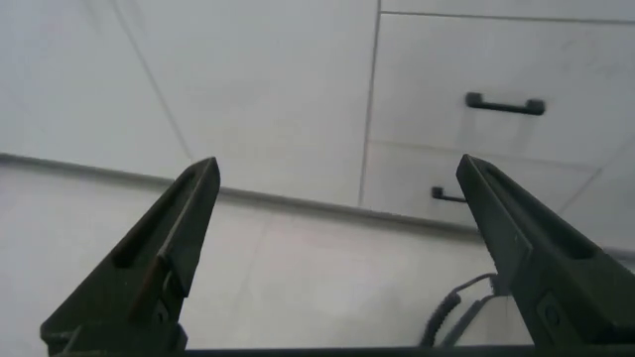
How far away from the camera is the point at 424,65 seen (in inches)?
17.46

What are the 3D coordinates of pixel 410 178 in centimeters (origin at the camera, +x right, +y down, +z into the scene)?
(18.3, -0.9, 61.8)

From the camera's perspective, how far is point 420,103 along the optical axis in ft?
1.61

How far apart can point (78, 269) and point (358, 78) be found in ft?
2.85

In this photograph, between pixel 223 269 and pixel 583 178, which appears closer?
pixel 583 178

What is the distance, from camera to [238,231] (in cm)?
87.4

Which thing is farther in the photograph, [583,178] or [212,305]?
[212,305]

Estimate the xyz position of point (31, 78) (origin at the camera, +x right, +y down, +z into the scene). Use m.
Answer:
(-0.573, -0.212, 0.644)

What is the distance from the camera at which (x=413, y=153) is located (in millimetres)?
567

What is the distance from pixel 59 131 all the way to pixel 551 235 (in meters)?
0.99

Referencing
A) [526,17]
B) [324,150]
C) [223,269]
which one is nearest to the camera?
[526,17]

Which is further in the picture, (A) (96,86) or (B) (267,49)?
(A) (96,86)

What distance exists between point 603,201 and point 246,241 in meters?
0.76

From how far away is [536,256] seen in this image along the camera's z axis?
0.08m

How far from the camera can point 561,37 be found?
0.38 metres

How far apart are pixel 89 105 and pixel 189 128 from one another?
0.723 feet

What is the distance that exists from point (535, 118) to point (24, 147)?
1.20 metres

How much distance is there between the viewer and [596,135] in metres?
0.46

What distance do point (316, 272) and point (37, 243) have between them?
78.2 centimetres

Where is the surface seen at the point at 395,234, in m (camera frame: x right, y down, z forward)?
(0.208, 0.132, 0.833)

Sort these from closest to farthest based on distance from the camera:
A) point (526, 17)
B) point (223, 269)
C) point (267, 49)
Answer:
point (526, 17) → point (267, 49) → point (223, 269)

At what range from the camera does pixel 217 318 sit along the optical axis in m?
0.75

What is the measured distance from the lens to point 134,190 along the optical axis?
0.97 metres
